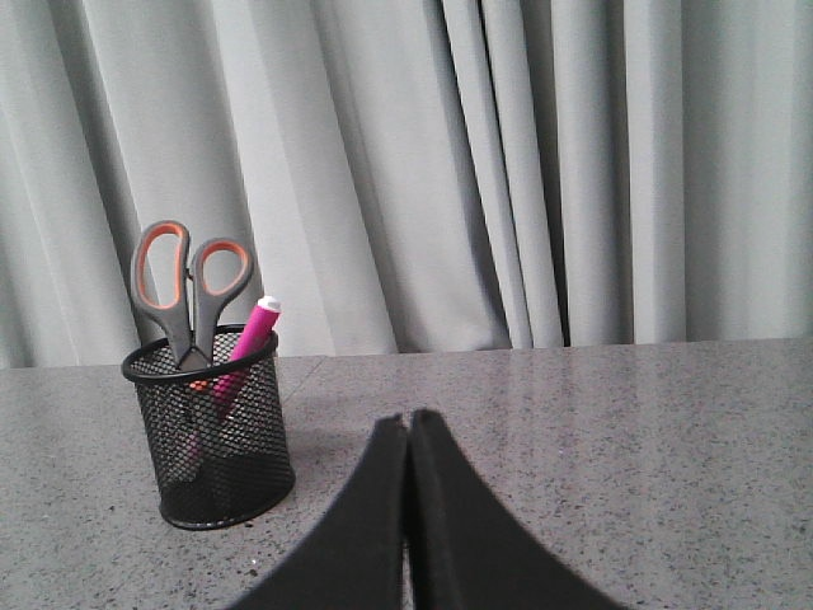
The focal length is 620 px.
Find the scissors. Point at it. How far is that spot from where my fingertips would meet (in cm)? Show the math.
Where the fingertips would meet: pixel (414, 460), depth ~ 11.7 cm
Scissors: pixel (191, 348), depth ~ 39.7 cm
Forward = object depth - fingertip depth = 39.7 - 11.7 = 28.0 cm
Right of the fingertips ~ -14.1 cm
Down from the fingertips ~ 0.4 cm
Distance = sqrt(forward**2 + right**2 + down**2) = sqrt(28.0**2 + (-14.1)**2 + 0.4**2) = 31.4 cm
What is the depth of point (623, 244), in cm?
58.3
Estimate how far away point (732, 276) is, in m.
0.577
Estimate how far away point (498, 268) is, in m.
0.596
